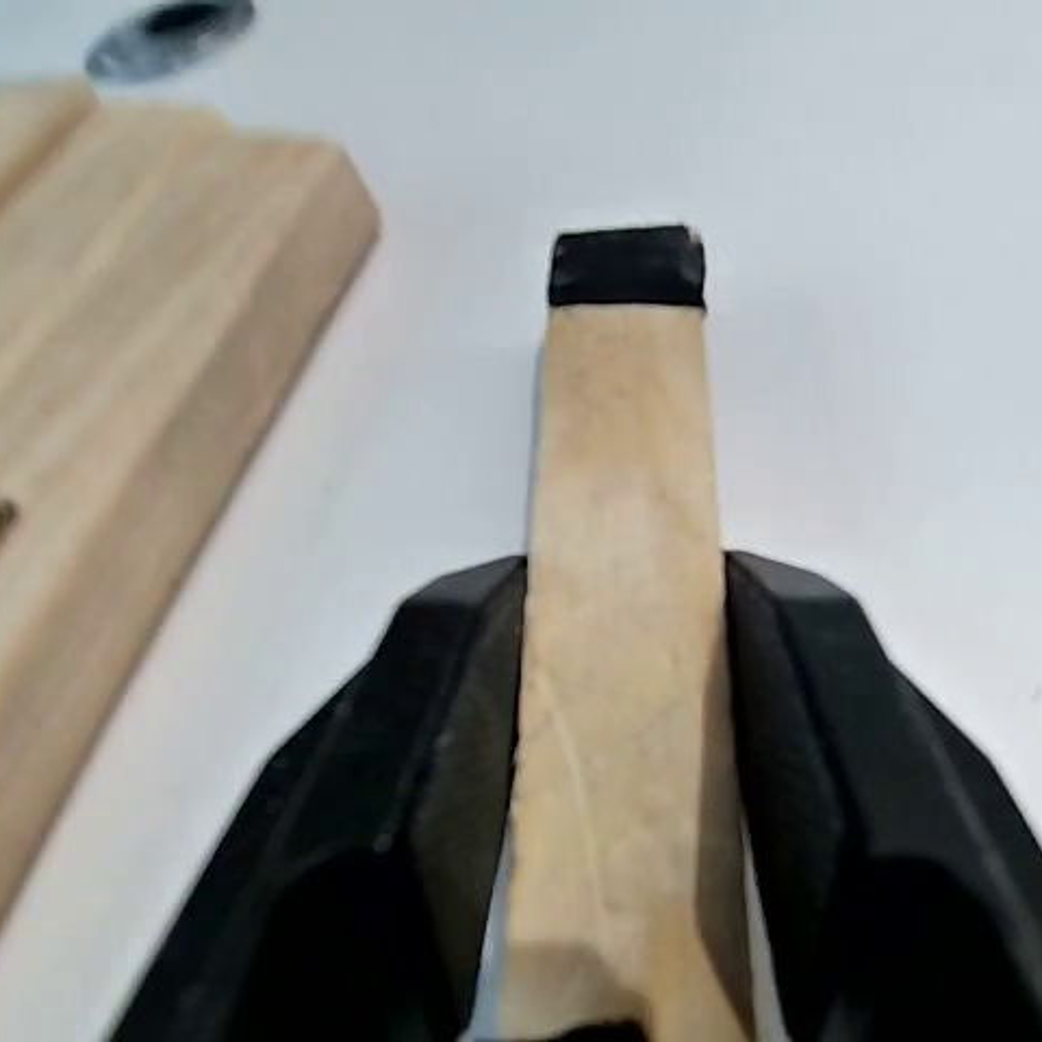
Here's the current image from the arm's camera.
In the real world, how long is the black cap?
2.7 centimetres
If I'm looking through this camera, how far away is the short wooden bar?
10.3 centimetres
